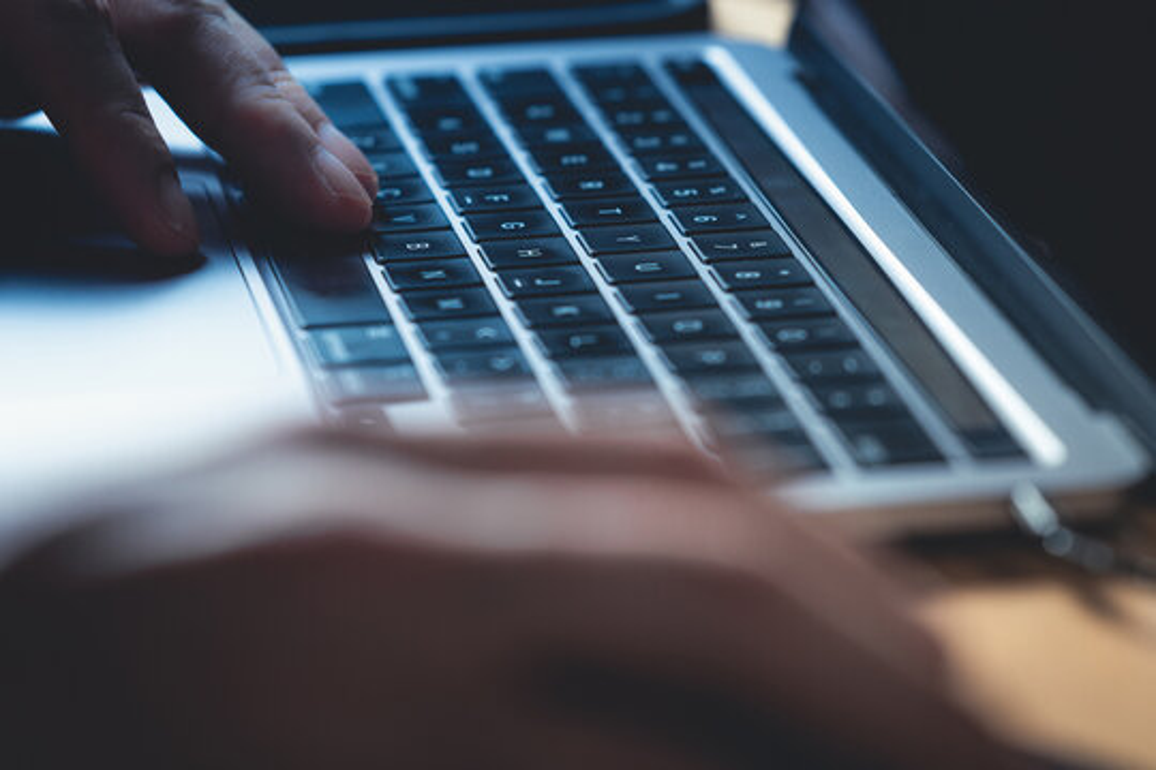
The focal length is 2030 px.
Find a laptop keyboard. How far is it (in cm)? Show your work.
Position in the image: (581, 274)
Edges: (317, 95), (940, 454)
Size in the image = sqrt((940 - 317)^2 + (454 - 95)^2) = 719 px
Real size: about 13.0 cm
Depth = focal length * real size / size in the image = 2030 * 13.0 / 719 = 36.7 cm
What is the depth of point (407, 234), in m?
0.383
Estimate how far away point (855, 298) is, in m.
0.363
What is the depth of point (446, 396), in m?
0.333
